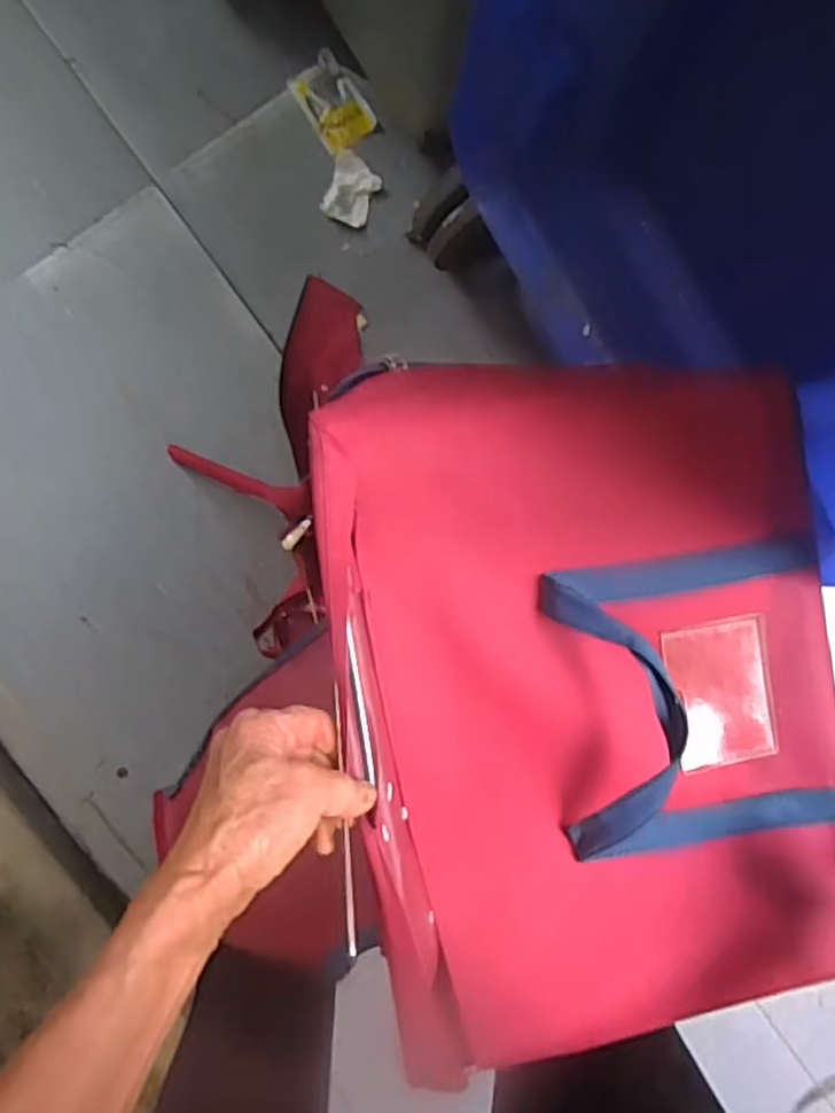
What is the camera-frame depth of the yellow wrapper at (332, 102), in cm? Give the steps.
Edges: (320, 50), (372, 134)
Real span parallel to the image plane ~ 12.8 cm
Span in the image = sqrt((372 - 320)**2 + (134 - 50)**2) = 99 px
Focal length ~ 770 px
Depth = focal length * real span / span in the image = 770 * 12.8 / 99 = 99.6 cm
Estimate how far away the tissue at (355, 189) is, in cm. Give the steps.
Edges: (360, 157), (332, 220)
Real span parallel to the image plane ~ 9.0 cm
Span in the image = sqrt((360 - 332)**2 + (220 - 157)**2) = 69 px
Depth = focal length * real span / span in the image = 770 * 9.0 / 69 = 100.4 cm
